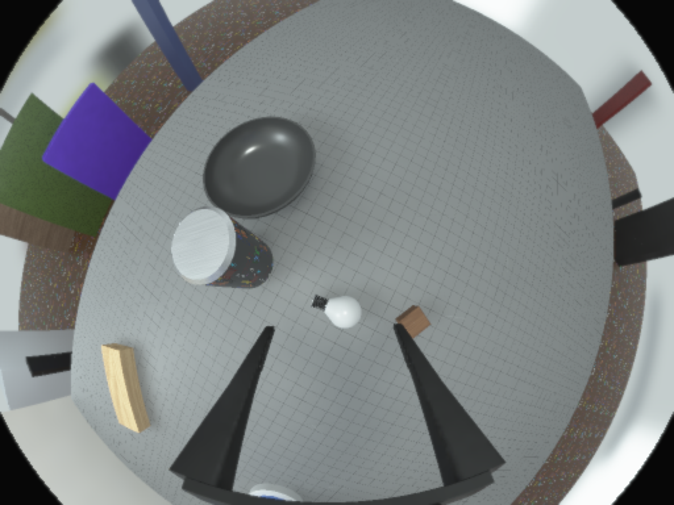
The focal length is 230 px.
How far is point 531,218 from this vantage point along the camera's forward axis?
298 mm

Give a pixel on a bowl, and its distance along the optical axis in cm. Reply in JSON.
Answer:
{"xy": [259, 167], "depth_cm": 30.1}

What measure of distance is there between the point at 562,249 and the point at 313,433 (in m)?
0.523

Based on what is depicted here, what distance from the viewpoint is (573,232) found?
0.972ft

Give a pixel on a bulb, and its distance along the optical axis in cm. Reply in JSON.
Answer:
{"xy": [340, 309], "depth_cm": 23.9}

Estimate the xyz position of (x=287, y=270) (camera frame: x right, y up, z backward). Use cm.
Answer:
(-6.1, -2.2, -28.1)

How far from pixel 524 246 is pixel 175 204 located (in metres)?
0.560

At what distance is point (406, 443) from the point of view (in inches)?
9.42

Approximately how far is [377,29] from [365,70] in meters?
0.218

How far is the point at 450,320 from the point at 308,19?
2.506ft

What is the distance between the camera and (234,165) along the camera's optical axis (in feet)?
0.977

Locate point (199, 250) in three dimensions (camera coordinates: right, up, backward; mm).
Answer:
(-109, 2, -161)

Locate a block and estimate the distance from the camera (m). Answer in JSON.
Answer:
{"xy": [414, 321], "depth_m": 0.247}

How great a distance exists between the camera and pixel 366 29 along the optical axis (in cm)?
38.1

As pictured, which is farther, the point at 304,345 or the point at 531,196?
the point at 531,196

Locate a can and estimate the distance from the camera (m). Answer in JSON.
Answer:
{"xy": [219, 251], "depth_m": 0.161}

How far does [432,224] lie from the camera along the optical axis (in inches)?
11.54

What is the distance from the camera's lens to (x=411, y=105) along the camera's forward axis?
33.0 cm

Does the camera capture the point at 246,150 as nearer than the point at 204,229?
No

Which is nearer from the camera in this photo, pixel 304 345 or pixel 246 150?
pixel 304 345

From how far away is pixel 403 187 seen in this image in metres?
0.302
